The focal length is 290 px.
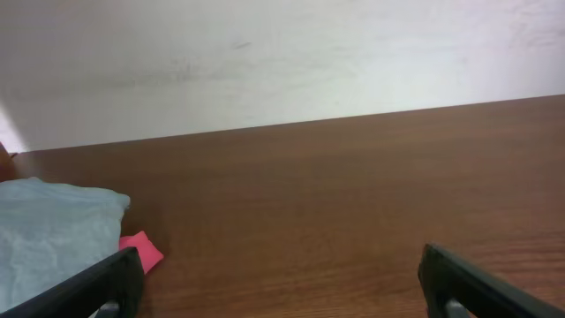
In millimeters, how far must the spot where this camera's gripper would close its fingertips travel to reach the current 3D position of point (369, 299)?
206

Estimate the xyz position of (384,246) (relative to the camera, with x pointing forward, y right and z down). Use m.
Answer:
(0.313, 0.110, 0.094)

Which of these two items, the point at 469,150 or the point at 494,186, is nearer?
the point at 494,186

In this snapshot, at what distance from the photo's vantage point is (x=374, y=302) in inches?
10.13

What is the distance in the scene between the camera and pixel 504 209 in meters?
0.343

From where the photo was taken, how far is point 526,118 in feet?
1.796

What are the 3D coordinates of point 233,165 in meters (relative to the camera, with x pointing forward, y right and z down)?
(0.492, -0.086, 0.010)

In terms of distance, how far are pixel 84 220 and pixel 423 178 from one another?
1.413 feet

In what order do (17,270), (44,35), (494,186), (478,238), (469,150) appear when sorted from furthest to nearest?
(44,35) > (469,150) > (494,186) > (478,238) > (17,270)

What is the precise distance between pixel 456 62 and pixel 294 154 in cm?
39.4

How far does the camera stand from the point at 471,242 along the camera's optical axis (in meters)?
0.306

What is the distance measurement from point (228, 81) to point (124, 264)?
530 mm

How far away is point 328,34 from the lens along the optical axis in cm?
54.4

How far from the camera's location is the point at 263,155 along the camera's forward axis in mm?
514

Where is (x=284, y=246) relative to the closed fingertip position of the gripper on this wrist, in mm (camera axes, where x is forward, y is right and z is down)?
(229, 2, 65)

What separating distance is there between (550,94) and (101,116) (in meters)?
0.979

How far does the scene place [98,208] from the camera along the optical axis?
0.327m

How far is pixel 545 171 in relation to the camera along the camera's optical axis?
1.318 feet

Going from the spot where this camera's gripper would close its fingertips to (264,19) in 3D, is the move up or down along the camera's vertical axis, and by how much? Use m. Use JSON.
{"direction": "up", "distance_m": 0.291}

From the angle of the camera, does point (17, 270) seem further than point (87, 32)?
No

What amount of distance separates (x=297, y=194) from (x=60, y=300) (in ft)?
1.152

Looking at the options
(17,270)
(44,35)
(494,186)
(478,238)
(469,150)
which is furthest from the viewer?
(44,35)

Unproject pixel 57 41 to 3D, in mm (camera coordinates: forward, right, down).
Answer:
(523, -417, -219)

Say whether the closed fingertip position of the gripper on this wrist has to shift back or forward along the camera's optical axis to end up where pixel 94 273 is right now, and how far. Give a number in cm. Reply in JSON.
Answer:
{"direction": "back", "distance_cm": 2.2}

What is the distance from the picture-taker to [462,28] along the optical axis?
552 millimetres

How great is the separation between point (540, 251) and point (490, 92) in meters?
0.452

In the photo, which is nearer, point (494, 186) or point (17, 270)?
point (17, 270)
